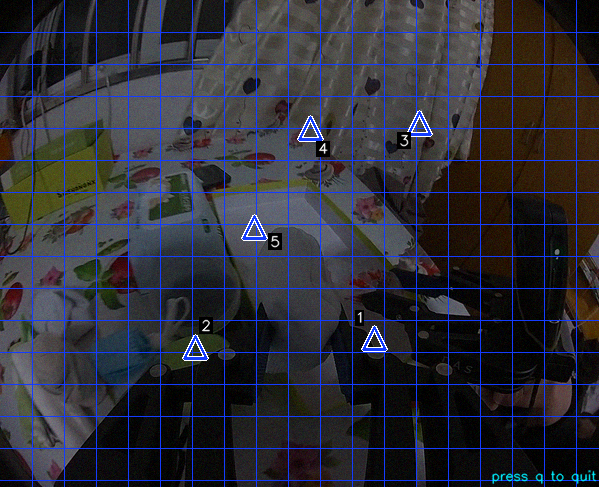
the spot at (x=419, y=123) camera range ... 23.8 inches
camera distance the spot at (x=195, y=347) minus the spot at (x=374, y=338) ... -3.4 inches
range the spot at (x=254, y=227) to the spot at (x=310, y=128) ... 17.8 inches
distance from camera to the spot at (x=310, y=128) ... 23.5 inches
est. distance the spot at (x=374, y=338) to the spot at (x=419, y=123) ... 28.7 inches
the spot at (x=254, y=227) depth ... 11.6 inches
